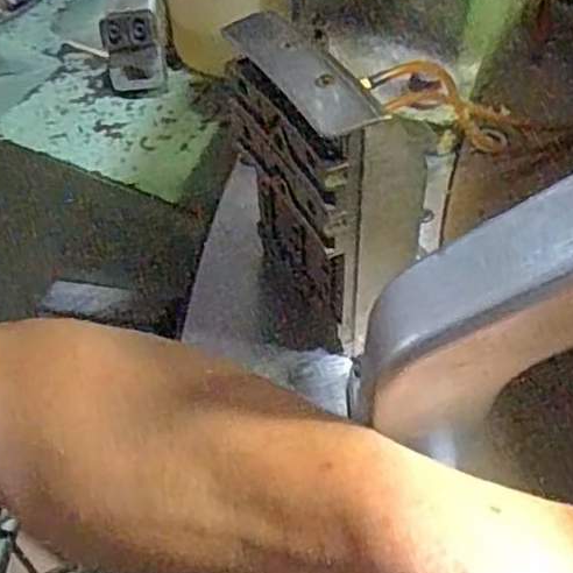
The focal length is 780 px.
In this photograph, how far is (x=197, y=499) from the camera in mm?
257

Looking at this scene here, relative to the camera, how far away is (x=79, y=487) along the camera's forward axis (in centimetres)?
26.7

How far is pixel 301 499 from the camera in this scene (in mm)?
247

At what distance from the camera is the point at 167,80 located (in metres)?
0.515

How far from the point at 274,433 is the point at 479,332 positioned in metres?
0.077

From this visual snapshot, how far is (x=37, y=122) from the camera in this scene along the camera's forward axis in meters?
0.496

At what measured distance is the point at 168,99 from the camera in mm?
511

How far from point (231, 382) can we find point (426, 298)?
0.083 meters

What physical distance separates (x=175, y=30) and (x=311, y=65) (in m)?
0.098

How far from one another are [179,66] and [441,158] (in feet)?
0.684

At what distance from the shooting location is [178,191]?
46.2cm

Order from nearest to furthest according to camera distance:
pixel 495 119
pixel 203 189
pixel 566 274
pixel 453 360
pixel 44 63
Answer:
pixel 566 274
pixel 453 360
pixel 495 119
pixel 203 189
pixel 44 63

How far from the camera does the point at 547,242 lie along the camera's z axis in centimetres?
20.9

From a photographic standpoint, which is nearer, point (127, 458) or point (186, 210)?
point (127, 458)

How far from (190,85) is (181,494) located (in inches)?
12.96

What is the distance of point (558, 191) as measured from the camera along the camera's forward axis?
0.214 metres

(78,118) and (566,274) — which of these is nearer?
(566,274)

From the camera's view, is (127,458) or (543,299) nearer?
(543,299)

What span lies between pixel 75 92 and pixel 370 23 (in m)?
0.206

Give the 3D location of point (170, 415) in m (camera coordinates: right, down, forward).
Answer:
(-0.039, 0.043, 0.266)

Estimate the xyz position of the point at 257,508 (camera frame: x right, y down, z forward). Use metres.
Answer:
(-0.009, 0.070, 0.252)

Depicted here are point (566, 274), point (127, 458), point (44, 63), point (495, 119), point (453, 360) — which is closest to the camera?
point (566, 274)

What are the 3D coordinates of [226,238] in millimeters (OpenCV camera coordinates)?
(-31, -25, 404)
